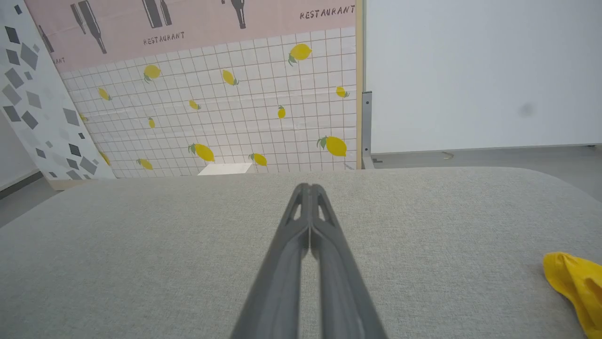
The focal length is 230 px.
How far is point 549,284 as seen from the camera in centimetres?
20.4

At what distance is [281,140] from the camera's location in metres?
0.987

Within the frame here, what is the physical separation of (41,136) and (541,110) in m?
2.450

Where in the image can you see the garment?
[576, 283]

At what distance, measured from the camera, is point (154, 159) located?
45.19 inches

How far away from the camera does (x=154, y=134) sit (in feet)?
3.506

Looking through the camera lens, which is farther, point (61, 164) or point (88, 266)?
point (61, 164)

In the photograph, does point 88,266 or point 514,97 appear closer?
point 88,266

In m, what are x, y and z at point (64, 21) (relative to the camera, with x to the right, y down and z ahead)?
(-0.936, -0.581, 0.855)

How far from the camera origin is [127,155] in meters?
1.158

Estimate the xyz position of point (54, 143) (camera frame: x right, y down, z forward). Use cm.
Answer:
(-133.1, -13.6, 119.4)

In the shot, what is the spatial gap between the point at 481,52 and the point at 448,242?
3.233 feet

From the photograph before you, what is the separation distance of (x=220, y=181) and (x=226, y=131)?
0.584 metres

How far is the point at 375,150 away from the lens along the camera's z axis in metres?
1.148

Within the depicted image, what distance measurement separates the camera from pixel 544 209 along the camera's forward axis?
296 millimetres

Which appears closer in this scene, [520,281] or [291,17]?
[520,281]

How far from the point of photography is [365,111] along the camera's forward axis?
1012mm

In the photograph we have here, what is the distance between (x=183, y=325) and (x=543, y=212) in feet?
1.464
